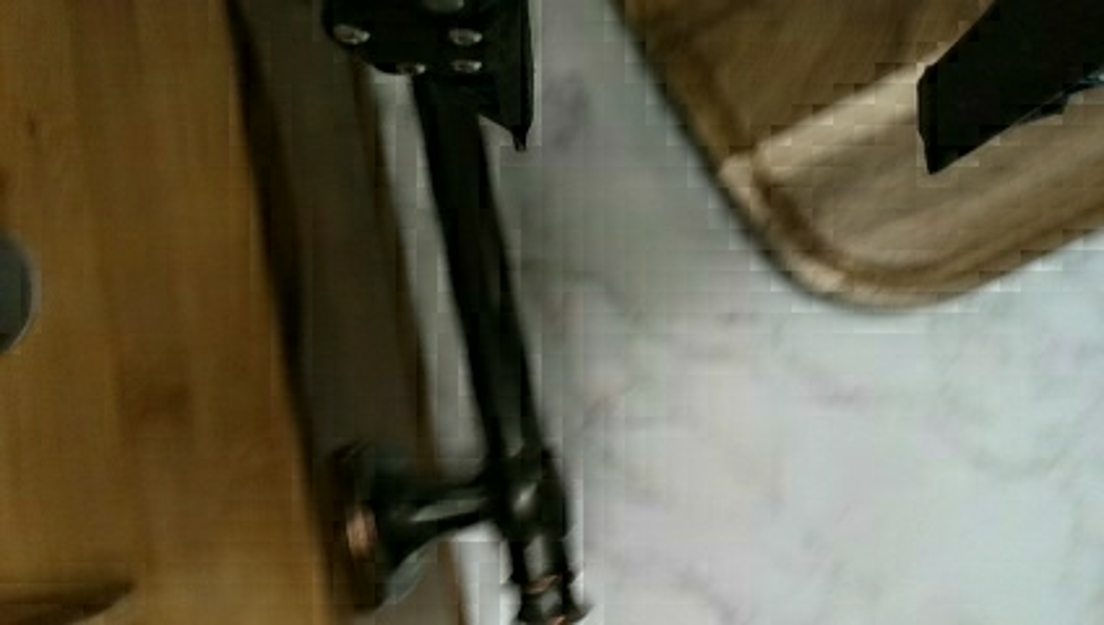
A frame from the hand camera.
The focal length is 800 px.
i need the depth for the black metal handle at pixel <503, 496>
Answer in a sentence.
The scene depth at the black metal handle at pixel <503, 496> is 25.0 centimetres.
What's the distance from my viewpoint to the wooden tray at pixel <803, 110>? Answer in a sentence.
The wooden tray at pixel <803, 110> appears at a camera distance of 31.8 centimetres.
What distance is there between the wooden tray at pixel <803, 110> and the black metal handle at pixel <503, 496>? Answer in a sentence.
The actual distance between the wooden tray at pixel <803, 110> and the black metal handle at pixel <503, 496> is close to 18.9 centimetres.
